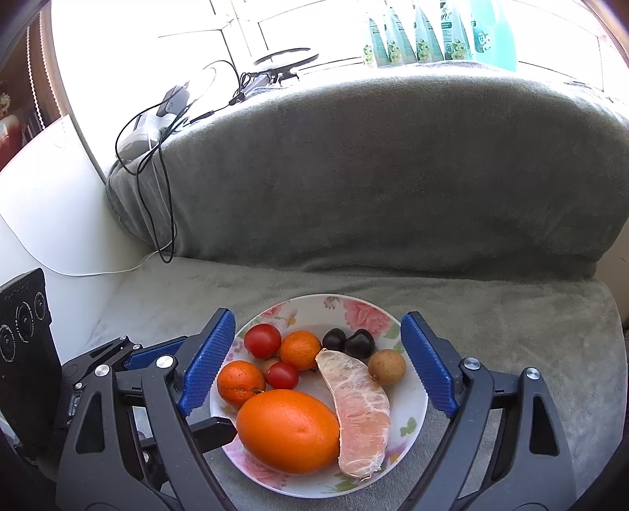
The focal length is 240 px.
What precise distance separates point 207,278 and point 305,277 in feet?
0.516

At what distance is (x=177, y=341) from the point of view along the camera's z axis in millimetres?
145

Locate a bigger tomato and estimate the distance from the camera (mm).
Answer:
(262, 341), 192 mm

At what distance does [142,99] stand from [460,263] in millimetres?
711

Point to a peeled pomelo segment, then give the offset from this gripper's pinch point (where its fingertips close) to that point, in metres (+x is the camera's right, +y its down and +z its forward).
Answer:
[360, 416], offset (0.028, 0.075, 0.001)

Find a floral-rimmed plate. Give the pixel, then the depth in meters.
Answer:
(413, 397), 0.138 meters

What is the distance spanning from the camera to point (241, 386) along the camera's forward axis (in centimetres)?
15.7

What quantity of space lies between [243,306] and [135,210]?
0.310m

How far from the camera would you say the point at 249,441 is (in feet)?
0.391

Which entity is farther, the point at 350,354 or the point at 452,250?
the point at 452,250

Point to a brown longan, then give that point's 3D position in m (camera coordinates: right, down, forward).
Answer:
(387, 367), at (0.049, 0.082, 0.147)

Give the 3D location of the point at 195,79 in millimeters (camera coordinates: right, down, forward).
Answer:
(-229, -320, 336)

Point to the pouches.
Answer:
[423,35]

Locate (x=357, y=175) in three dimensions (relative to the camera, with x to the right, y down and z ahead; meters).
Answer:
(0.037, -0.063, 0.205)

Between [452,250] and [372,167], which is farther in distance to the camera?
[452,250]

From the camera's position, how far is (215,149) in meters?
0.227

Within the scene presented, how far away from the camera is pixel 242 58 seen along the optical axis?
721 millimetres

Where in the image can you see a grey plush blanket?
(511,314)

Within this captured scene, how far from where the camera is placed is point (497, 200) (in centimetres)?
16.7

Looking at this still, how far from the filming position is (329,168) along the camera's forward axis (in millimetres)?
208

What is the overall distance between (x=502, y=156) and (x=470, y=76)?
6.8 cm

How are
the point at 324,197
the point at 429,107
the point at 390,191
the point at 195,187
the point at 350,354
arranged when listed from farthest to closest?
the point at 195,187
the point at 324,197
the point at 390,191
the point at 350,354
the point at 429,107

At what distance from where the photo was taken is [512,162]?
0.455 ft
